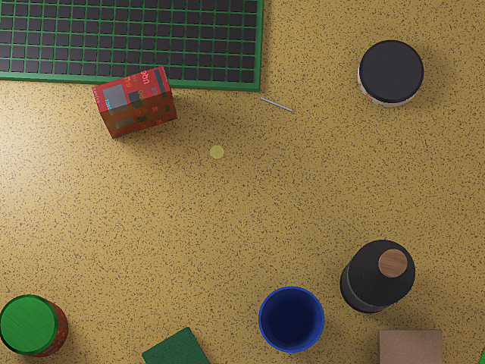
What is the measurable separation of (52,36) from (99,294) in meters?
0.347

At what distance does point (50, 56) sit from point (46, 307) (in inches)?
13.75

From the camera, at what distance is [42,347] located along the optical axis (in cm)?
171.1

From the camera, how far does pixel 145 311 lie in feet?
5.994

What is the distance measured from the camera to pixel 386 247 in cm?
162.4

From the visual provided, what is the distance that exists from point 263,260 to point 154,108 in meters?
0.250

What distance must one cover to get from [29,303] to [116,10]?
1.362 ft

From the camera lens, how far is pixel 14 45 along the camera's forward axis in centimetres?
186.2

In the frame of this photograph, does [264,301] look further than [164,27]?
No

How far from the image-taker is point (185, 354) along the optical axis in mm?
1792

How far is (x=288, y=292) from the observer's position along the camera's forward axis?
1.756m

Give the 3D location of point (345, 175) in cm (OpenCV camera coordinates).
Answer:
(13.6, -0.8, 185.4)

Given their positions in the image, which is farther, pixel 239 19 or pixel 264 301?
pixel 239 19

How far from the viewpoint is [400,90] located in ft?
6.022

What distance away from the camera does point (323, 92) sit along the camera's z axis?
1871 mm

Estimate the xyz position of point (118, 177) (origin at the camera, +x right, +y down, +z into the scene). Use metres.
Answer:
(-0.163, -0.006, 1.853)
